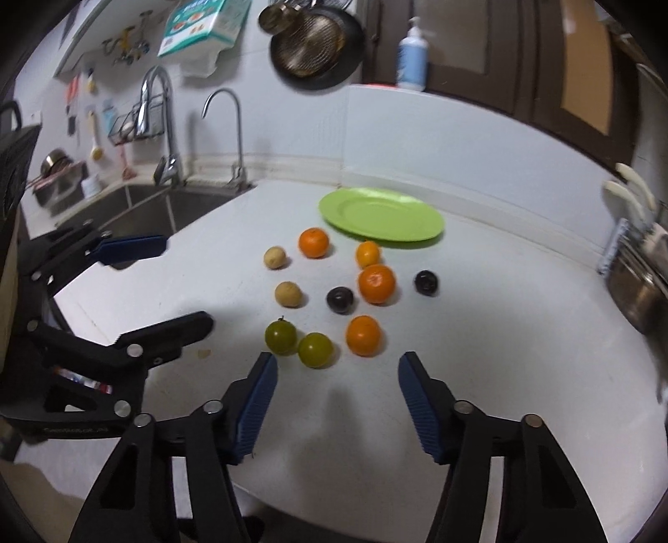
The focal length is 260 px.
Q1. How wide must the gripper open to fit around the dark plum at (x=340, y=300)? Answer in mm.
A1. Close to 28 mm.

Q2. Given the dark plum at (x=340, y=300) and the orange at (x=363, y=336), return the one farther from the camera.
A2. I think the dark plum.

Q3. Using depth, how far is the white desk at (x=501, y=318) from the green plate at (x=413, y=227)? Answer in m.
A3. The distance is about 0.212 m.

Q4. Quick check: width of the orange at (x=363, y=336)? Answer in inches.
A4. Close to 1.3 in.

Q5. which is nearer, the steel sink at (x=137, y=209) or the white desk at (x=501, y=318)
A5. I'd say the white desk.

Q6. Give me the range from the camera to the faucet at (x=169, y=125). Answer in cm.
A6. Somewhere near 48.8 cm.

